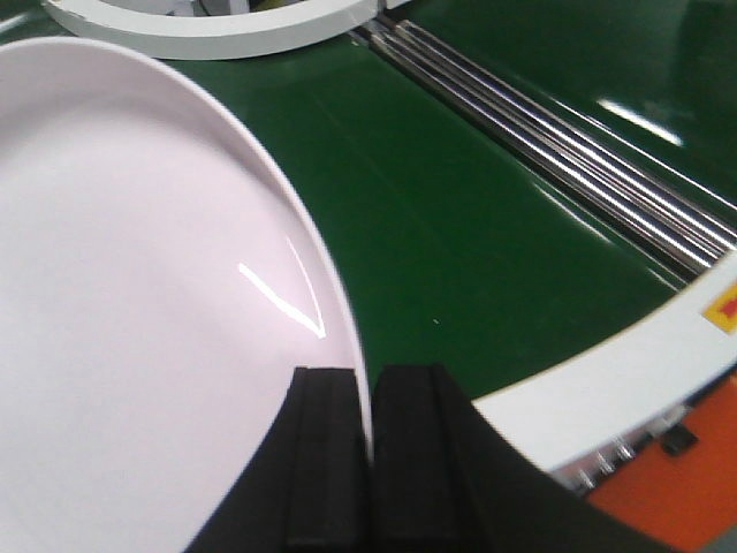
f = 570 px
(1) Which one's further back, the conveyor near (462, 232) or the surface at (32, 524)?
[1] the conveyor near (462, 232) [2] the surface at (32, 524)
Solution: [1]
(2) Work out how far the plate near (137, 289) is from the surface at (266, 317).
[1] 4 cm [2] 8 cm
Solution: [1]
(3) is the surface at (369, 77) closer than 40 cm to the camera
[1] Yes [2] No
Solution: [2]
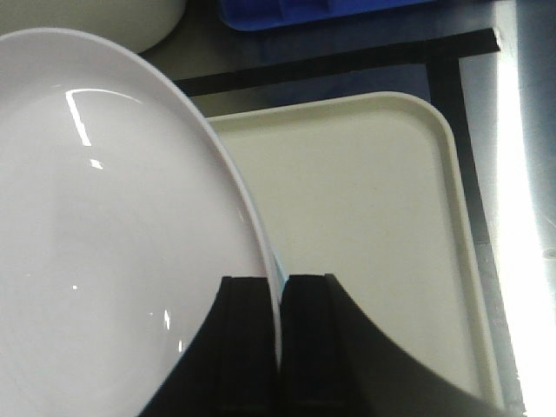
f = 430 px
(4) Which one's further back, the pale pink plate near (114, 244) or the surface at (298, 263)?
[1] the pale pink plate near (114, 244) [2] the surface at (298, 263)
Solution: [2]
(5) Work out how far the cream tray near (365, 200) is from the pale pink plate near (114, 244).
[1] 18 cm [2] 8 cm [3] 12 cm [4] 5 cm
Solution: [3]
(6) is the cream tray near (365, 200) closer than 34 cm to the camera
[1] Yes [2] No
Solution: [1]
